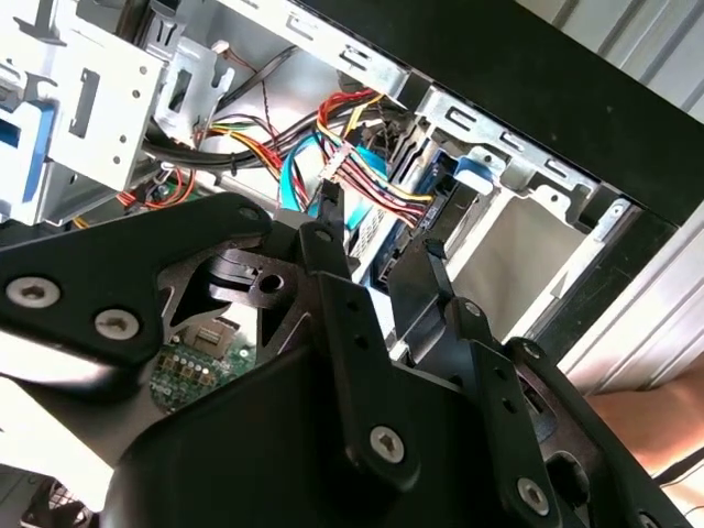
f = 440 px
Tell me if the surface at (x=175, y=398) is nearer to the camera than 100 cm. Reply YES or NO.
YES.
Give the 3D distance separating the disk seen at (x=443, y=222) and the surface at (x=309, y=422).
15.1 cm.
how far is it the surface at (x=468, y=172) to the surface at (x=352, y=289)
11.2 cm.
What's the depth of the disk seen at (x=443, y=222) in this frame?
20.4 cm.
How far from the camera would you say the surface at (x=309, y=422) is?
6.9 cm.
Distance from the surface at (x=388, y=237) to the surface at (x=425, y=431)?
14.2 cm.
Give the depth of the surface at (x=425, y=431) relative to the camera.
7.8 cm.
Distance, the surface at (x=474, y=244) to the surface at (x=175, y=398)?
34.9 cm.
